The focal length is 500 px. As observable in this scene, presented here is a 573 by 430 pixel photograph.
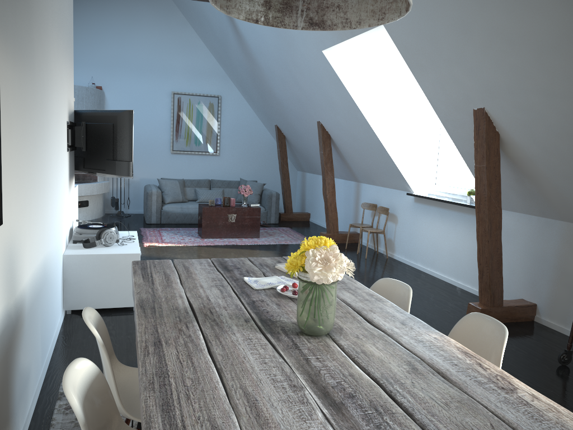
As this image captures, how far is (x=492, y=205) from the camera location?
167 inches

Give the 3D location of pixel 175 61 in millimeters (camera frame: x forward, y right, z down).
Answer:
(9629, -2144, -2980)

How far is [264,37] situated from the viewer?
22.7ft

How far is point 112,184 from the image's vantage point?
30.7ft

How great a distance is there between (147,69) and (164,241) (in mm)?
3990

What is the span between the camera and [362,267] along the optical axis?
626cm

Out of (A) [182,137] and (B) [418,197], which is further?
(A) [182,137]

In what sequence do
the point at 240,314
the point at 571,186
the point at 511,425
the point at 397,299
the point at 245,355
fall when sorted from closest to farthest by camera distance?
1. the point at 511,425
2. the point at 245,355
3. the point at 240,314
4. the point at 397,299
5. the point at 571,186

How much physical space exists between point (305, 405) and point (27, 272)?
1819 mm

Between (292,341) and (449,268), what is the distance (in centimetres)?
441

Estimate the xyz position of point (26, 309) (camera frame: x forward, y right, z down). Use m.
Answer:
(2.49, -1.31, 0.48)

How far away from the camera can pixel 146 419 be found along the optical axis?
123cm

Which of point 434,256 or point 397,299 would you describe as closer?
point 397,299

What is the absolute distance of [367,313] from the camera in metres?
2.11

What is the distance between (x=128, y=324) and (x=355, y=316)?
2485 mm

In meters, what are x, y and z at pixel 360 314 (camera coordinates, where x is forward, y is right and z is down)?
(2.11, 0.31, 0.42)

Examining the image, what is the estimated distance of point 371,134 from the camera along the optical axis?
20.5 ft

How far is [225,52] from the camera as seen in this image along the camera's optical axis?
8978 millimetres

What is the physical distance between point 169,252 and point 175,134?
153 inches

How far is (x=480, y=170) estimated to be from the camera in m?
4.22

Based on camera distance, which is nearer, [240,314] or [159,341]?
[159,341]

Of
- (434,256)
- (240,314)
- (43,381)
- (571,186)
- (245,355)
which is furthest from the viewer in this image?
(434,256)

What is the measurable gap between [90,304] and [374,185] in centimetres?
459
